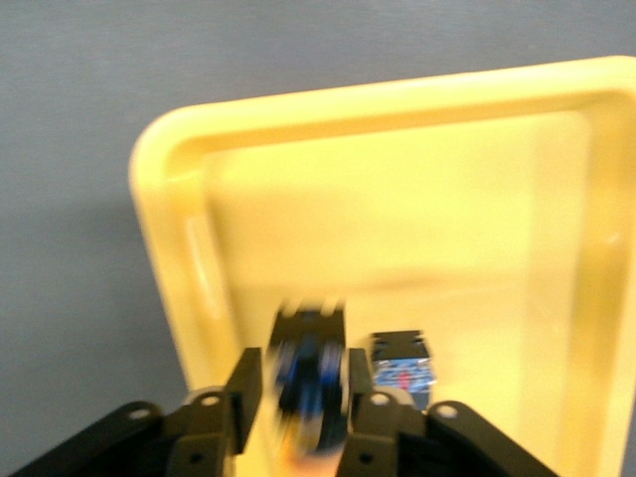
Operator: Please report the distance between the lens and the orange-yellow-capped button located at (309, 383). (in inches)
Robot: It's 7.2in away.
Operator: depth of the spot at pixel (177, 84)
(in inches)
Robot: Roughly 8.0in.
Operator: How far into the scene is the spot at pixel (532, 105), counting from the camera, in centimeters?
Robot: Depth: 19.2cm.
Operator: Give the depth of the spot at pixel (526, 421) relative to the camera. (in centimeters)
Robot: It's roughly 27.4cm from the lens.
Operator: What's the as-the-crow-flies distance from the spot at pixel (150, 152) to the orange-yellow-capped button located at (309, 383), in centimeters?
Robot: I'd say 13.4cm.
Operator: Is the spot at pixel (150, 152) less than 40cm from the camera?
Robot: yes
